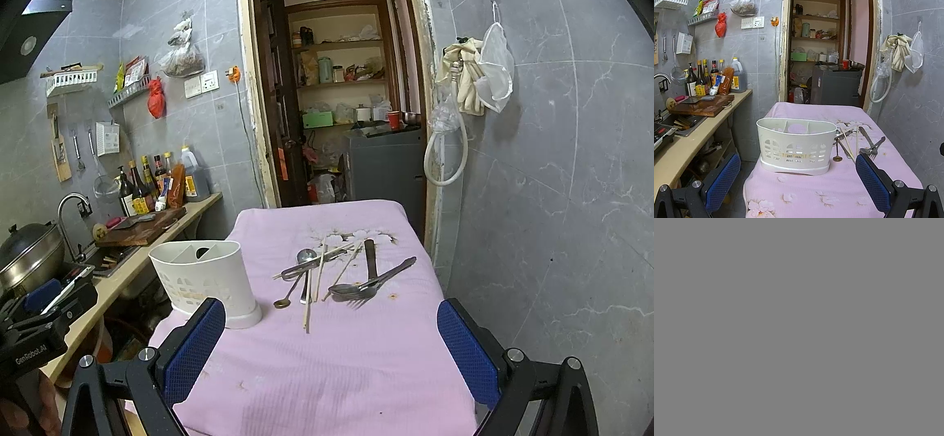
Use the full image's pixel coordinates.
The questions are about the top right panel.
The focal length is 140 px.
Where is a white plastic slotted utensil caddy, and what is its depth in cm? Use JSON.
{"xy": [796, 144], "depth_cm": 30.2}
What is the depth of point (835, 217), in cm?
20.0
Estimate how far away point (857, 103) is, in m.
1.46
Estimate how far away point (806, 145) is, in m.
0.30
